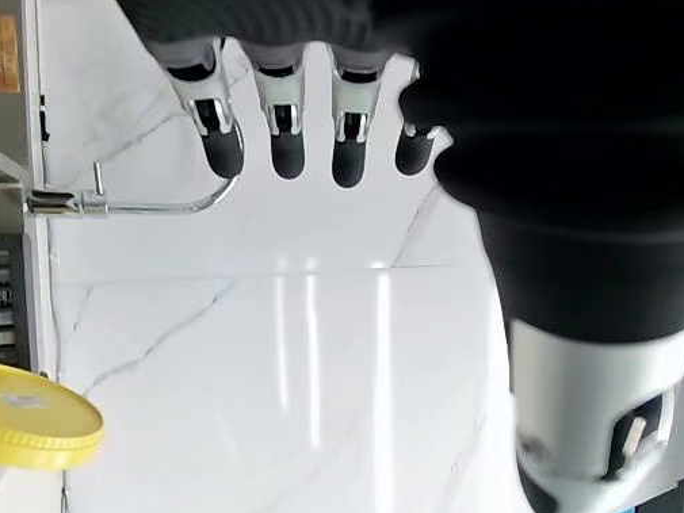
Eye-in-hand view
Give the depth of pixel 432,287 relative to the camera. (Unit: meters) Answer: 0.998
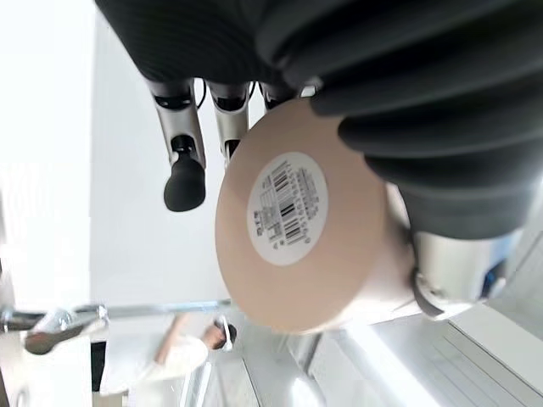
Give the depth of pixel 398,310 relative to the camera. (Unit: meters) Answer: 0.094
